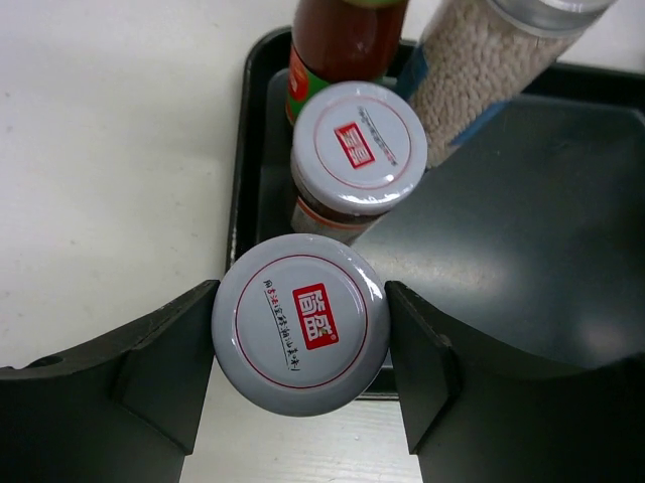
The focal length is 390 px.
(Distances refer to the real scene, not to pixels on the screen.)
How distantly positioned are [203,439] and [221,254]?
4.40 inches

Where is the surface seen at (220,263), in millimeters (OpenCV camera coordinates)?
(-61, 10, 252)

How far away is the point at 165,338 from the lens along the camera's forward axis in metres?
0.095

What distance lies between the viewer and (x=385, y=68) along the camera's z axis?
0.195 m

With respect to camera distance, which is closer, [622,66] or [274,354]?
[274,354]

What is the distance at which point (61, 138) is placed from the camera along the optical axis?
0.834ft

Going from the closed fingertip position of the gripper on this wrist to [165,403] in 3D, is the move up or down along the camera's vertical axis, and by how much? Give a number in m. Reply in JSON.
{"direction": "down", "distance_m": 0.022}

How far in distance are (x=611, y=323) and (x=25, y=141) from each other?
16.42 inches

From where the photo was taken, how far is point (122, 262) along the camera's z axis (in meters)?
0.244

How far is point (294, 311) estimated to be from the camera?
0.439 ft

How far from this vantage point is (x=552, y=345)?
0.878 feet

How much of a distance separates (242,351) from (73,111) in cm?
22.5

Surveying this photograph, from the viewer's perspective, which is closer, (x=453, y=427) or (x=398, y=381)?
(x=453, y=427)

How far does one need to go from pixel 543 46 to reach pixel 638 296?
226mm

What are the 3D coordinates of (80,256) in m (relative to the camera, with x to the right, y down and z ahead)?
(-0.146, 0.006, 0.242)

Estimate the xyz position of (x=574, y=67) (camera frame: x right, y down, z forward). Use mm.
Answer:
(193, -134, 289)

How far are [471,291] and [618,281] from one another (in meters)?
0.116

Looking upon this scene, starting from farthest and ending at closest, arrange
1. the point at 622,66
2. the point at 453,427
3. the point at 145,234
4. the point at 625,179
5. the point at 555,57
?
the point at 622,66 → the point at 625,179 → the point at 145,234 → the point at 555,57 → the point at 453,427

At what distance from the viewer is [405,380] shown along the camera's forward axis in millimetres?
117

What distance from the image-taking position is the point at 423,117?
0.221m

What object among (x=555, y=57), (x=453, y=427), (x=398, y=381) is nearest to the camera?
(x=453, y=427)

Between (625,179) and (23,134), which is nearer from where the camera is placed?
(23,134)

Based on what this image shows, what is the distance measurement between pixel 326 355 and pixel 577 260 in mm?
243

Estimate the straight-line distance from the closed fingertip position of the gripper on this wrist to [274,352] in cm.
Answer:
2.8

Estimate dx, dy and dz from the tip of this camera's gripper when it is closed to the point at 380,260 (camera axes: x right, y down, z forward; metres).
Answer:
(0.049, -0.008, 0.115)

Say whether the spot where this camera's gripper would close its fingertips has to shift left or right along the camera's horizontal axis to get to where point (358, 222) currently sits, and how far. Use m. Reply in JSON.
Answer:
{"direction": "right", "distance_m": 0.026}

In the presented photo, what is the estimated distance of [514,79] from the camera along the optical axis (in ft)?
0.575
